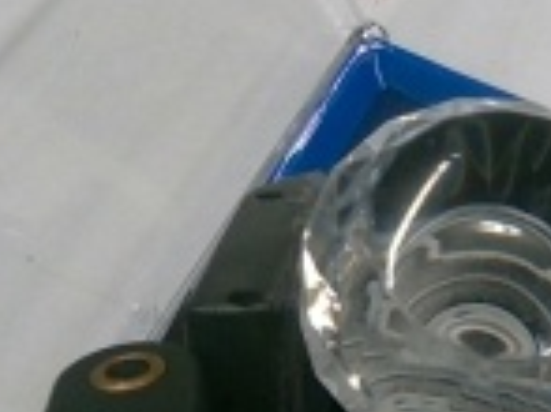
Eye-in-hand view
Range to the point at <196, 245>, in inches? 6.3 in
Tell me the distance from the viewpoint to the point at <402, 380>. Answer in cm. 8.7 cm
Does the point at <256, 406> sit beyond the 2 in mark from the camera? yes
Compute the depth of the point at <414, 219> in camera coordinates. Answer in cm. 9.6 cm
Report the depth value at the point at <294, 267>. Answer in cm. 9.0 cm
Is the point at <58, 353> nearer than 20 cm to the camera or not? yes
